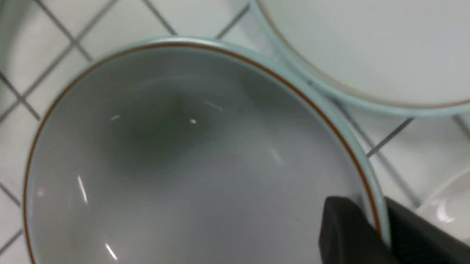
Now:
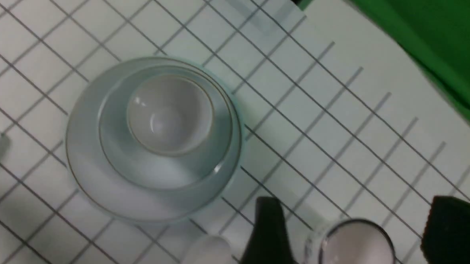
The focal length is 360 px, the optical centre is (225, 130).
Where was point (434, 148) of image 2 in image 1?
out of view
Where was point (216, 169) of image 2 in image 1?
out of view
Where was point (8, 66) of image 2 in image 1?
out of view
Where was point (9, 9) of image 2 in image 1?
out of view
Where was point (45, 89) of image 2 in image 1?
out of view
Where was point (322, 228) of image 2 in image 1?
out of view
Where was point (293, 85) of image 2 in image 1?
out of view
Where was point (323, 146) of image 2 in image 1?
out of view
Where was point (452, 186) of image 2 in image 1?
out of view
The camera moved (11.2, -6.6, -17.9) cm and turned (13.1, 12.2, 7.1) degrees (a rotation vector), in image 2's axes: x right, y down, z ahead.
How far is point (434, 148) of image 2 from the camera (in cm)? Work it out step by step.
Same point in image 1: out of view, so can't triangulate
Depth: about 44.9 cm
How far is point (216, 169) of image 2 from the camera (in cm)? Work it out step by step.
Same point in image 1: out of view, so can't triangulate
Depth: about 34.5 cm
